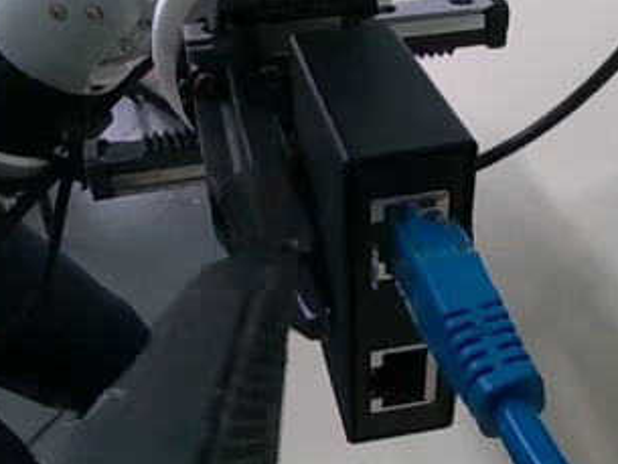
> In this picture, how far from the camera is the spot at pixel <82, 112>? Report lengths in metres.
approximately 0.298 metres
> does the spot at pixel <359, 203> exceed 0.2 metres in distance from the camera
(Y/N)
N
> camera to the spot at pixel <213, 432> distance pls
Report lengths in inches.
approximately 2.5 inches
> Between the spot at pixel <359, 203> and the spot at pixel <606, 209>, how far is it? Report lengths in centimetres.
approximately 18.7 centimetres
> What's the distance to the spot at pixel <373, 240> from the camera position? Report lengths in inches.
approximately 5.1 inches
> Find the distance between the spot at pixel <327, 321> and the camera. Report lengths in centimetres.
approximately 15.0 centimetres
